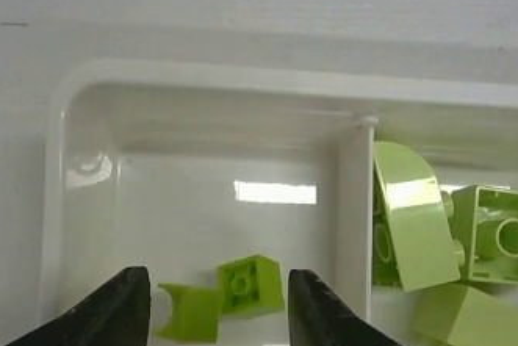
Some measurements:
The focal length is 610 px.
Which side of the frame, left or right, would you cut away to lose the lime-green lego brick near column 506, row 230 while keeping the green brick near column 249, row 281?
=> right
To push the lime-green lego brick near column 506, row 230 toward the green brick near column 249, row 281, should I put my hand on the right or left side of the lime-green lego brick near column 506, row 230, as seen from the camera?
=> right
